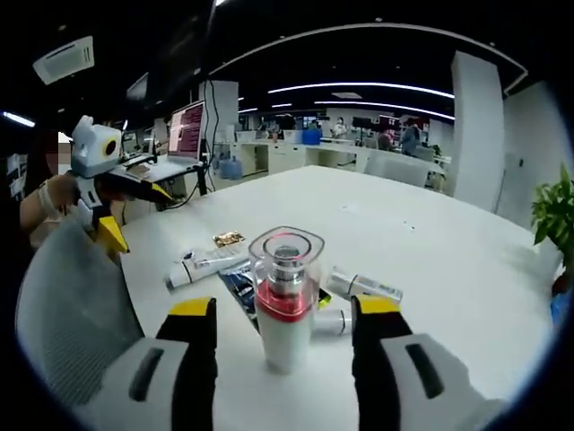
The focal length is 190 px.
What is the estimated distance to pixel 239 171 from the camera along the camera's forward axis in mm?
3641

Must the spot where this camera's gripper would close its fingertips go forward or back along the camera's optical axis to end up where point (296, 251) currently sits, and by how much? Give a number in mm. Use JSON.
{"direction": "back", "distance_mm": 23}

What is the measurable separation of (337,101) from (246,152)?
3.304 metres

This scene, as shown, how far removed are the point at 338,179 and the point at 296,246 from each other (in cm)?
85.5

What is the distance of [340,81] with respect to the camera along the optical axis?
3.731m

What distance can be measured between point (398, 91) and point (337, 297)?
18.694ft

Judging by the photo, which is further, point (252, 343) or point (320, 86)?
point (320, 86)

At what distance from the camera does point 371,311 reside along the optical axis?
7.4 centimetres

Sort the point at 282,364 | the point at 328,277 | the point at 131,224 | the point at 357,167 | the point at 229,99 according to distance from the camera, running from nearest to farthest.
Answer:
the point at 282,364 → the point at 328,277 → the point at 131,224 → the point at 357,167 → the point at 229,99

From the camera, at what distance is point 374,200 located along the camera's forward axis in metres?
0.632

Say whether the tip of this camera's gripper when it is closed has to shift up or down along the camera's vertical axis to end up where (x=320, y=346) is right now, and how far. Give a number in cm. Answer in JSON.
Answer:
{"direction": "down", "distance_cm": 10.5}

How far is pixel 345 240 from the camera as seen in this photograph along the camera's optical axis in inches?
16.02

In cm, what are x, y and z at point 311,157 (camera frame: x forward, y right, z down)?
(283.2, 41.7, -89.5)

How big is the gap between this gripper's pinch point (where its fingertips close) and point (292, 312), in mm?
22

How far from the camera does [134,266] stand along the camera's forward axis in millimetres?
301

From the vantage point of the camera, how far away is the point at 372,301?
0.081m

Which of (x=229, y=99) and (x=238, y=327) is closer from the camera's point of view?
(x=238, y=327)

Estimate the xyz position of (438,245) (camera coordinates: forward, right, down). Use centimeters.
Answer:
(35.9, 39.0, 7.8)

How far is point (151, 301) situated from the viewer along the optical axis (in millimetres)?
231

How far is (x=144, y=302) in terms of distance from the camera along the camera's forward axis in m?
0.226

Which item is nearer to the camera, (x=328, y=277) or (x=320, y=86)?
(x=328, y=277)

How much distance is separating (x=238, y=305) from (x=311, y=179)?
28.96 inches

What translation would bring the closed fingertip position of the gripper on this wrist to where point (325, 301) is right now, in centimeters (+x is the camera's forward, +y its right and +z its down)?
(12.3, 4.7, 7.0)

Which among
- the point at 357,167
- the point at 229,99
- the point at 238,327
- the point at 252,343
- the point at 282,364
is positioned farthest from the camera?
the point at 229,99

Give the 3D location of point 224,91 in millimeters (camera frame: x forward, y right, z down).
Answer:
(4055, -1600, -3293)

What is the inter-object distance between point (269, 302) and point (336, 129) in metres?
5.525

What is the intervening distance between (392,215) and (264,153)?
3.797m
